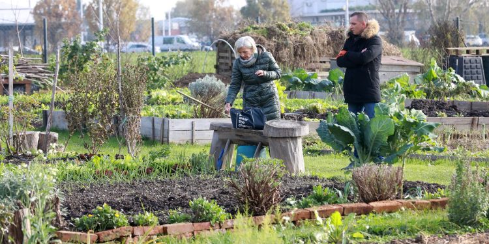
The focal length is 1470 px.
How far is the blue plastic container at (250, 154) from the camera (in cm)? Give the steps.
Edges: (235, 157), (266, 157)
Actual span ≈ 33.2 cm
Span in pixels = 266 - 235 = 31 px
Depth = focal length × actual span / span in pixels = 1470 × 33.2 / 31 = 1574.3 cm
